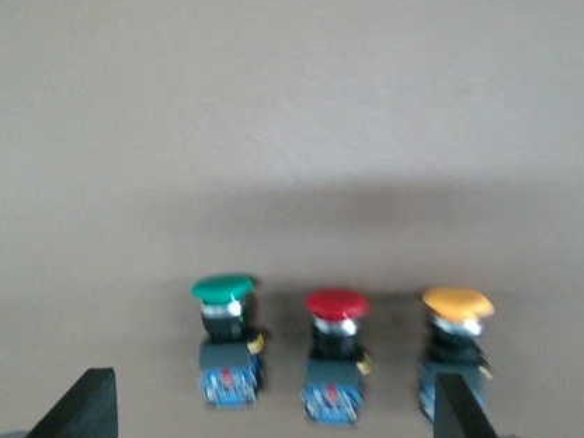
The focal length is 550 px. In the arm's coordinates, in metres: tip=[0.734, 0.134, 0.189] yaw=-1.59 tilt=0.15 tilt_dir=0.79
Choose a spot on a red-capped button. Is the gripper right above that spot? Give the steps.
Red-capped button: at (333, 305)
Where the gripper would land: (330, 276)
Error right in the image ≈ 0.003 m
Error up in the image ≈ -0.014 m
Image right, in the arm's axes = (cos(yaw), sin(yaw)) = (cos(-1.59), sin(-1.59)) = (-0.019, -1.000)
Image up, in the arm's axes = (-sin(yaw), cos(yaw)) = (1.000, -0.019)
Move = error right × image right + error up × image up = 0.003 × (-0.019, -1.000) + (-0.014) × (1.000, -0.019) = (-0.014, -0.003) m
Target = tip + move = (0.734, 0.134) + (-0.014, -0.003) = (0.720, 0.131) m
Distance to move = √((-0.014)² + (-0.003)²) = 0.014 m
Lined up (within 0.02 m)? 0.014 < 0.02, so yes
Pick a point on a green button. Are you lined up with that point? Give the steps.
Green button: at (215, 291)
Where the gripper would land: (330, 276)
Error right in the image ≈ -0.070 m
Error up in the image ≈ -0.005 m
Image right, in the arm's axes = (cos(yaw), sin(yaw)) = (cos(-1.59), sin(-1.59)) = (-0.019, -1.000)
Image up, in the arm's axes = (-sin(yaw), cos(yaw)) = (1.000, -0.019)
Move = error right × image right + error up × image up = -0.070 × (-0.019, -1.000) + (-0.005) × (1.000, -0.019) = (-0.004, 0.070) m
Target = tip + move = (0.734, 0.134) + (-0.004, 0.070) = (0.730, 0.204) m
Distance to move = √((-0.004)² + 0.070²) = 0.070 m
Lined up (within 0.02 m)? 0.070 ≥ 0.02, so no
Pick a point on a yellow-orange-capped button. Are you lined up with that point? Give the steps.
Yellow-orange-capped button: at (455, 305)
Where the gripper would land: (330, 276)
Error right in the image ≈ 0.077 m
Error up in the image ≈ -0.014 m
Image right, in the arm's axes = (cos(yaw), sin(yaw)) = (cos(-1.59), sin(-1.59)) = (-0.019, -1.000)
Image up, in the arm's axes = (-sin(yaw), cos(yaw)) = (1.000, -0.019)
Move = error right × image right + error up × image up = 0.077 × (-0.019, -1.000) + (-0.014) × (1.000, -0.019) = (-0.015, -0.077) m
Target = tip + move = (0.734, 0.134) + (-0.015, -0.077) = (0.719, 0.057) m
Distance to move = √((-0.015)² + (-0.077)²) = 0.078 m
Lined up (within 0.02 m)? 0.078 ≥ 0.02, so no
